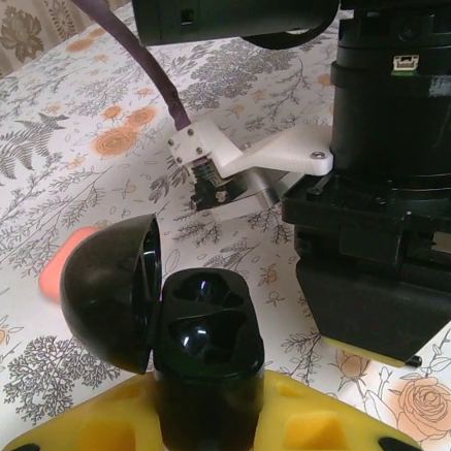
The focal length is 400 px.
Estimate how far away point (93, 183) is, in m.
0.353
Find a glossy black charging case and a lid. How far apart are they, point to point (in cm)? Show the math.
Glossy black charging case: pixel (198, 325), depth ≈ 8.0 cm
Lid: pixel (113, 272), depth ≈ 7.0 cm
Difference across the image ≈ 1.8 cm
Depth difference = 8.0 - 7.0 = 1.0 cm
Straight-line distance = √(difference across the image² + depth difference²) = √(1.8² + 1.0²) = 2.1 cm
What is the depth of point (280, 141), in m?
0.177
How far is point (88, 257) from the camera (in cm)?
7.5
